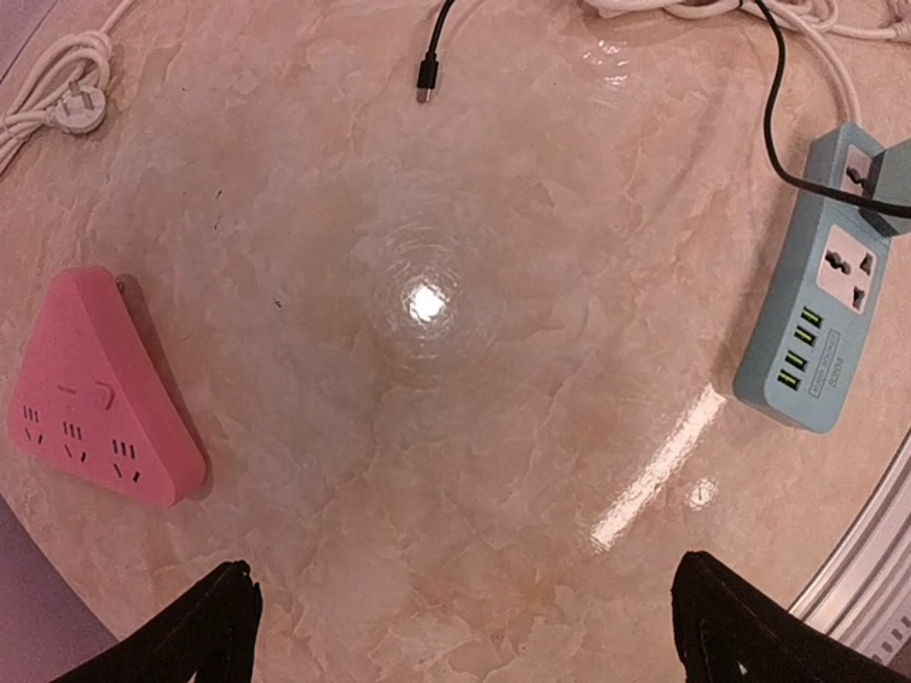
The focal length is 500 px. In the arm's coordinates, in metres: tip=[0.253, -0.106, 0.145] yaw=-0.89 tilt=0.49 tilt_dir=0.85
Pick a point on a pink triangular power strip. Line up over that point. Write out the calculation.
Pink triangular power strip: pixel (93, 413)
Spot straight below the gripper: (488, 457)
Gap right in the picture ≈ -0.201 m
Gap up in the picture ≈ 0.021 m
Picture right, in the arm's axes = (cos(yaw), sin(yaw)) = (cos(-0.89), sin(-0.89)) = (0.629, -0.777)
Picture up, in the arm's axes = (-sin(yaw), cos(yaw)) = (0.777, 0.629)
Move = gap right × picture right + gap up × picture up = -0.201 × (0.629, -0.777) + 0.021 × (0.777, 0.629) = (-0.110, 0.169) m
New position = tip + move = (0.253, -0.106) + (-0.110, 0.169) = (0.143, 0.063) m
Length of the move = √((-0.110)² + 0.169²) = 0.202 m
Lined up before the move (within 0.02 m)? 0.202 ≥ 0.02, so no
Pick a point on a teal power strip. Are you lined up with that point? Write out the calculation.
Teal power strip: pixel (804, 349)
Spot straight below the gripper: (488, 457)
Gap right in the picture ≈ 0.147 m
Gap up in the picture ≈ 0.046 m
Picture right, in the arm's axes = (cos(yaw), sin(yaw)) = (cos(-0.89), sin(-0.89)) = (0.629, -0.777)
Picture up, in the arm's axes = (-sin(yaw), cos(yaw)) = (0.777, 0.629)
Move = gap right × picture right + gap up × picture up = 0.147 × (0.629, -0.777) + 0.046 × (0.777, 0.629) = (0.128, -0.085) m
New position = tip + move = (0.253, -0.106) + (0.128, -0.085) = (0.381, -0.191) m
Length of the move = √(0.128² + (-0.085)²) = 0.154 m
Lined up (within 0.02 m)? 0.154 ≥ 0.02, so no
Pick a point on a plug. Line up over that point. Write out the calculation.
Plug: pixel (80, 110)
Spot straight below the gripper: (488, 457)
Gap right in the picture ≈ -0.246 m
Gap up in the picture ≈ 0.206 m
Picture right, in the arm's axes = (cos(yaw), sin(yaw)) = (cos(-0.89), sin(-0.89)) = (0.629, -0.777)
Picture up, in the arm's axes = (-sin(yaw), cos(yaw)) = (0.777, 0.629)
Move = gap right × picture right + gap up × picture up = -0.246 × (0.629, -0.777) + 0.206 × (0.777, 0.629) = (0.005, 0.321) m
New position = tip + move = (0.253, -0.106) + (0.005, 0.321) = (0.258, 0.215) m
Length of the move = √(0.005² + 0.321²) = 0.321 m
Lined up before the move (within 0.02 m)? 0.321 ≥ 0.02, so no
